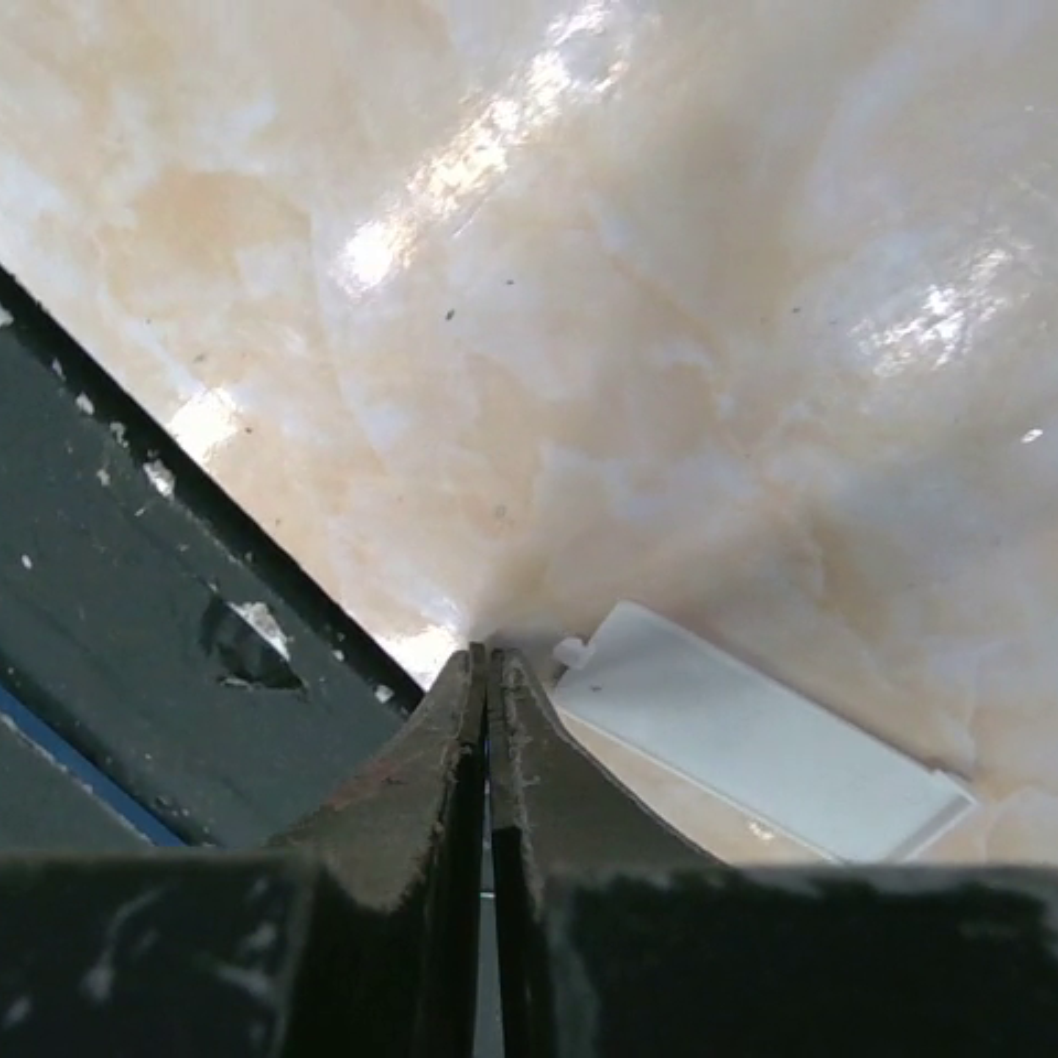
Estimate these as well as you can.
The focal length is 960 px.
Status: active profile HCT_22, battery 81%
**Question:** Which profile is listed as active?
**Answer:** HCT_22

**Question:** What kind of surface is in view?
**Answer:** It is a glossy, marble-patterned surface in beige and pale grey.

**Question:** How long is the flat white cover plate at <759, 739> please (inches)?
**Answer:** 2.7 inches.

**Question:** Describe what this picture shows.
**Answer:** A closed gripper with two pointed, worn jaws is above a shiny marbled surface, with a flat white rectangular piece to the right and a scuffed dark object to the left.

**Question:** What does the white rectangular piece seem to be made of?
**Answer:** Plastic, by the look of it

